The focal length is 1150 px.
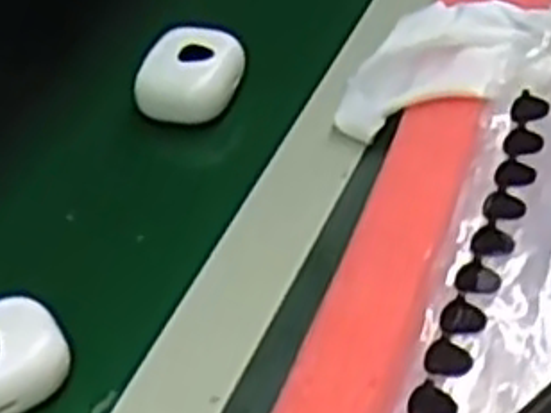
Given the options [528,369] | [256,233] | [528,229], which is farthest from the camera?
[256,233]

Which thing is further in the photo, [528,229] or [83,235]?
[83,235]

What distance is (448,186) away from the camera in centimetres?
48.8

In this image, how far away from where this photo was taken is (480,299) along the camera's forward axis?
43.3cm

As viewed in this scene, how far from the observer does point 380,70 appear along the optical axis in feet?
1.783

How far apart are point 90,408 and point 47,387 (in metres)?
0.020

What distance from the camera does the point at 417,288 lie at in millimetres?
450

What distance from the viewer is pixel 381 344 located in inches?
17.06

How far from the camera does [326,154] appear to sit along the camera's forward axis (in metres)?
0.539

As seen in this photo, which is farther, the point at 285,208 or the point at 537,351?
the point at 285,208

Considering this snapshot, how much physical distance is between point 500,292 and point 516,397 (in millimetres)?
46

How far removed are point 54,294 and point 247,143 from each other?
0.442 ft

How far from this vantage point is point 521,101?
0.494 meters

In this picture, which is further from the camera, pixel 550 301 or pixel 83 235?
pixel 83 235

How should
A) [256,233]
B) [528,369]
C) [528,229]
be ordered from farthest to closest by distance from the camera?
[256,233] → [528,229] → [528,369]

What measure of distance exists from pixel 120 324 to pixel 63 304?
25 mm

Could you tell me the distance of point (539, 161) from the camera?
18.74 inches

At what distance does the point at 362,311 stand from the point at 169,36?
20.8 cm

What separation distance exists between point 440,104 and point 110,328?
0.179 metres

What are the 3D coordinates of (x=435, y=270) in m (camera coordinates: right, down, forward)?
(0.063, 0.026, 0.452)

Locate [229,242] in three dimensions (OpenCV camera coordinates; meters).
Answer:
(-0.019, 0.015, 0.504)

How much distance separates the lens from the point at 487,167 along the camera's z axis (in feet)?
1.575

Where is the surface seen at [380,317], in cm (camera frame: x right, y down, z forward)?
(4.1, 4.3, 44.3)
